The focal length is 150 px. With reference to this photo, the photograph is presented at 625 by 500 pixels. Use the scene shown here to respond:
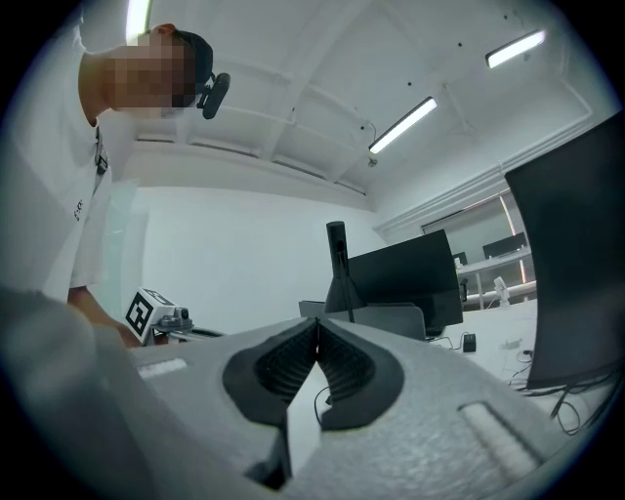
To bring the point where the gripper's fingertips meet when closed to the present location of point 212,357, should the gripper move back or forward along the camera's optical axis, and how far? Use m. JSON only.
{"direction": "back", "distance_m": 0.062}

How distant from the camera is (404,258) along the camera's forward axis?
0.560 metres

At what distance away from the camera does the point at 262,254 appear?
1846 mm

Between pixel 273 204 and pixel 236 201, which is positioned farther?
pixel 273 204

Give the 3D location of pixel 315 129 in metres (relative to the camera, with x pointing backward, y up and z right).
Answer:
(-2.165, 2.058, 0.036)

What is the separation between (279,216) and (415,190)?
2.906 m

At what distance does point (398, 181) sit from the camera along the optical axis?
3033mm

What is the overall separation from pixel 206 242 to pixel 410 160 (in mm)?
4127

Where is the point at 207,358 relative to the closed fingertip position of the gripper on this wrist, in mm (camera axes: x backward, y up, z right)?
(63, 8, -36)

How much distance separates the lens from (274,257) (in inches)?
75.53

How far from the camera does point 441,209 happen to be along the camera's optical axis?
7.766 feet

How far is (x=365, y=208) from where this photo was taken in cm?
373.4

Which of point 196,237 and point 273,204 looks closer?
point 196,237

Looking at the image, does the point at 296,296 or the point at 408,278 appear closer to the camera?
the point at 408,278

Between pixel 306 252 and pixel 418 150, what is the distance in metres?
3.309

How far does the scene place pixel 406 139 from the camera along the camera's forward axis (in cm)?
228.5

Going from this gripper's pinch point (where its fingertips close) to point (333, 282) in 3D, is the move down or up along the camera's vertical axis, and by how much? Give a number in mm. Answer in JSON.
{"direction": "down", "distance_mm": 46}

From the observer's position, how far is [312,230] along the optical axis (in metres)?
2.354

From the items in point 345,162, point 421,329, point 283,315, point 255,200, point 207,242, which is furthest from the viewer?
point 345,162

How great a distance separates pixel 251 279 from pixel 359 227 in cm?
232.5

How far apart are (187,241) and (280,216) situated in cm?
128.7

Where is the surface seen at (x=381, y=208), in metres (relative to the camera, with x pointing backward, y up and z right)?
(-3.496, 0.998, 1.713)

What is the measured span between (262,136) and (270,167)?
58.6cm

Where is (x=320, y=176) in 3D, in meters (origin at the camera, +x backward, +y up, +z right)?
(-3.151, 1.621, 0.157)

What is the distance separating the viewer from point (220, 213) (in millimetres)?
1698

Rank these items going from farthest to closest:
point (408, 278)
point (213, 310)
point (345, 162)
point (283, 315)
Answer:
point (345, 162) → point (283, 315) → point (213, 310) → point (408, 278)

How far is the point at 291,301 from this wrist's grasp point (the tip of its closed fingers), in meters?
1.889
